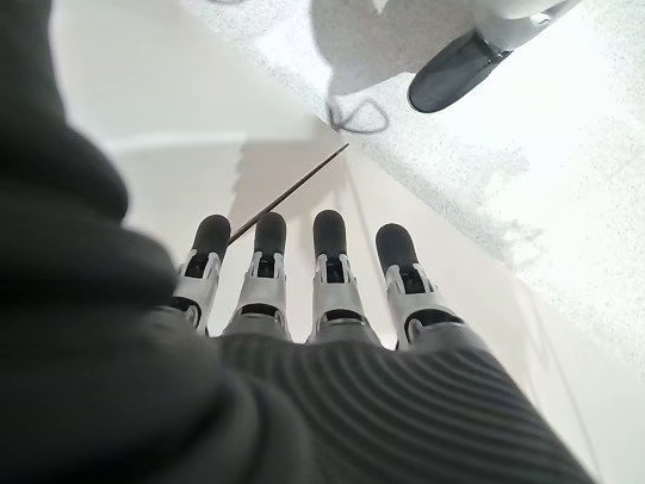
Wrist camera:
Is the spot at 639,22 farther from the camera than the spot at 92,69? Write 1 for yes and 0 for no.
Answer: 1
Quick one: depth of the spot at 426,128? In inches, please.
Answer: 21.7 in
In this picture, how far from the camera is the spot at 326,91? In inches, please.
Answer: 21.3 in
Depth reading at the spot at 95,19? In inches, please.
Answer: 10.0 in
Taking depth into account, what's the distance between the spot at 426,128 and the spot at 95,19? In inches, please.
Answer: 17.4 in
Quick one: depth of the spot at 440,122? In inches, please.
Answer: 21.5 in
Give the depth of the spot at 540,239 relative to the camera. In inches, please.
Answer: 22.6 in
